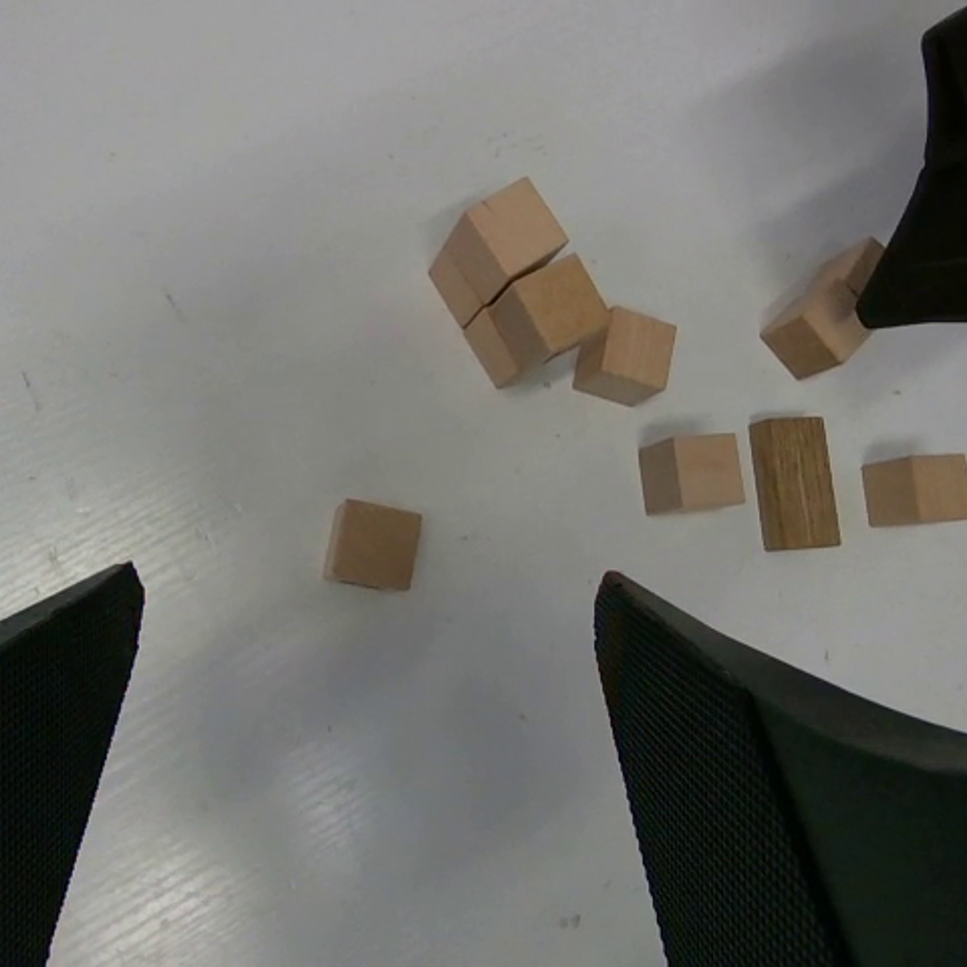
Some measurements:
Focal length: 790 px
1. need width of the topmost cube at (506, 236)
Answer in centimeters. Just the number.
3.0
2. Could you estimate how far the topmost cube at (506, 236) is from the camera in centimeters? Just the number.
28.8
